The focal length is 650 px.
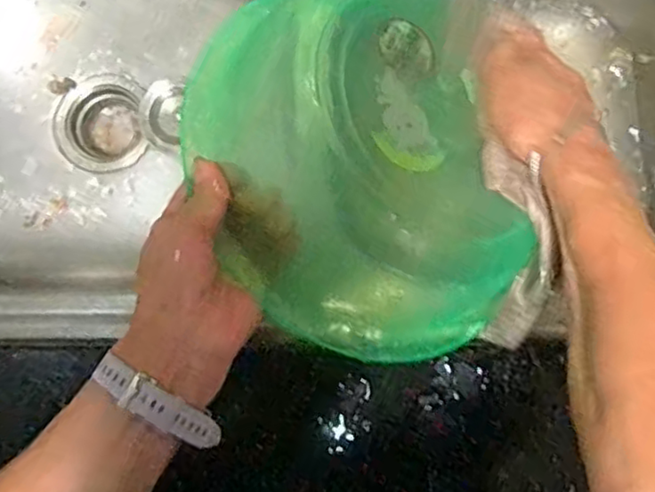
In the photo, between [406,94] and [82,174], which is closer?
[406,94]

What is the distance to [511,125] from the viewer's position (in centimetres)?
41.0

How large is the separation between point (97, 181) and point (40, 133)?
0.274 ft

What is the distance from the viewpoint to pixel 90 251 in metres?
0.726

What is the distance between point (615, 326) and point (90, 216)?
56.7cm

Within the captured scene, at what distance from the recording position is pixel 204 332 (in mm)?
378

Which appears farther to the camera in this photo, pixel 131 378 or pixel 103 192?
pixel 103 192

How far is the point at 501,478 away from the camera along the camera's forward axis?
473 millimetres

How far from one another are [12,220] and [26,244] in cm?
3.0

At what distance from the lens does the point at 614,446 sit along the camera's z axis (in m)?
0.309

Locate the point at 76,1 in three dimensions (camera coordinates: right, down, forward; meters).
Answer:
(-0.281, -0.278, 0.703)

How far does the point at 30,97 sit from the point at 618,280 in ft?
2.097

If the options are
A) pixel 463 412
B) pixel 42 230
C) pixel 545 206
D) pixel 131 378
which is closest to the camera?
pixel 131 378

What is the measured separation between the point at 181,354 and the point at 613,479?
0.222m

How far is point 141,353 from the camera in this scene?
37.0 cm

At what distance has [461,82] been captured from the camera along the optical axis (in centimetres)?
42.8

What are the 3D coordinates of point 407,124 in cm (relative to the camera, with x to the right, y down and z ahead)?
(4.9, -7.7, 39.5)

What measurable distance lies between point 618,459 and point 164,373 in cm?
22.9

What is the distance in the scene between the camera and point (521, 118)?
1.335ft

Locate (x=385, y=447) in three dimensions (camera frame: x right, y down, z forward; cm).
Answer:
(4.1, 13.6, 48.4)

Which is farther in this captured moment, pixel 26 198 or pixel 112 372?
pixel 26 198

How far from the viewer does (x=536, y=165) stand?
1.318 feet

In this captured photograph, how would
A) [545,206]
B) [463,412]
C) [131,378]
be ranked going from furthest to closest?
[463,412], [545,206], [131,378]
